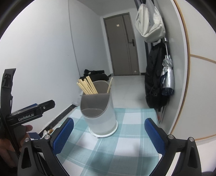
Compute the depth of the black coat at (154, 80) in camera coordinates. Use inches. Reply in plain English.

From the viewpoint of this photo, the black coat at (154, 80) is 18.4 in away.

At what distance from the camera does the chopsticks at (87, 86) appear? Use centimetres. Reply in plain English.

The range from the camera to the chopsticks at (87, 86) is 30.8 cm.

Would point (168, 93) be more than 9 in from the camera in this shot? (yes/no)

yes

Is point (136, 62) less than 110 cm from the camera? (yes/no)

no

